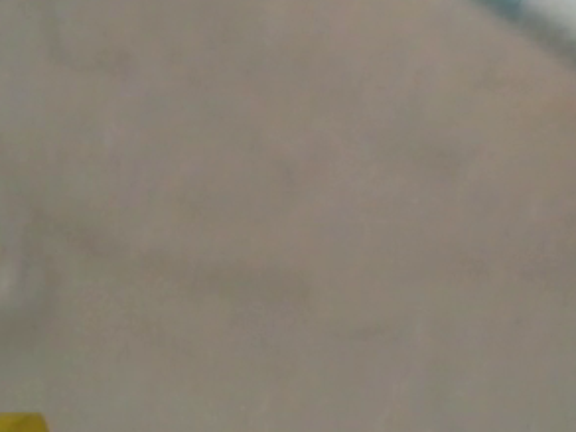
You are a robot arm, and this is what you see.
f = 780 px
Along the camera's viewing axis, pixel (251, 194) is 50 centimeters out.
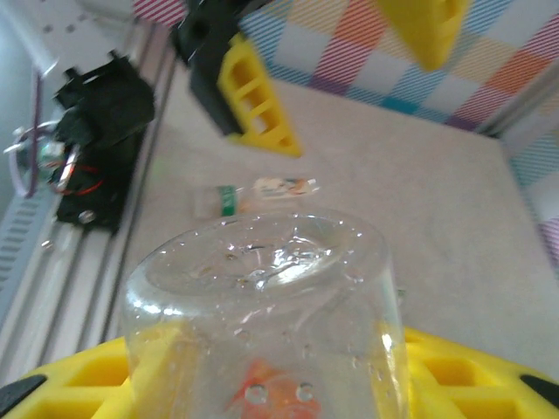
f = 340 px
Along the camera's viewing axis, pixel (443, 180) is 64 centimeters out.
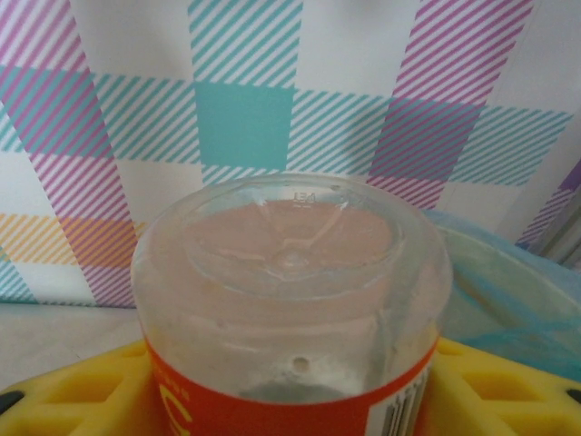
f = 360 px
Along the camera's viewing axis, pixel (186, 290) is 7 centimeters out.
